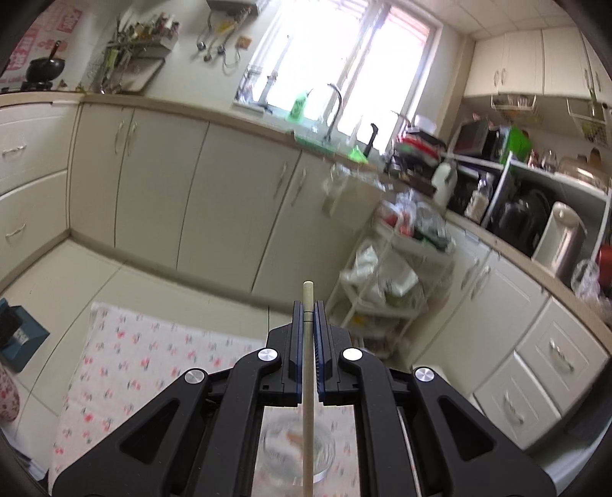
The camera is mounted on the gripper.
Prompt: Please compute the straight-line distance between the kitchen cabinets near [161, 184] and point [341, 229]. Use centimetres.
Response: Approx. 77.9 cm.

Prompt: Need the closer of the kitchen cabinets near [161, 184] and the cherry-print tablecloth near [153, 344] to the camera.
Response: The cherry-print tablecloth.

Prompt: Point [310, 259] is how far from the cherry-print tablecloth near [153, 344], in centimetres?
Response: Approx. 78.2 cm.

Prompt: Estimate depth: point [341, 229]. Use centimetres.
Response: Approx. 96.8 cm.

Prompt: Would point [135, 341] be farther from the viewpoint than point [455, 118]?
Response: No.

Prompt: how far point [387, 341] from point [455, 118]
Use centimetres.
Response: Approx. 154.5 cm.

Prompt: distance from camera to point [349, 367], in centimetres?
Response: Approx. 7.8 cm.

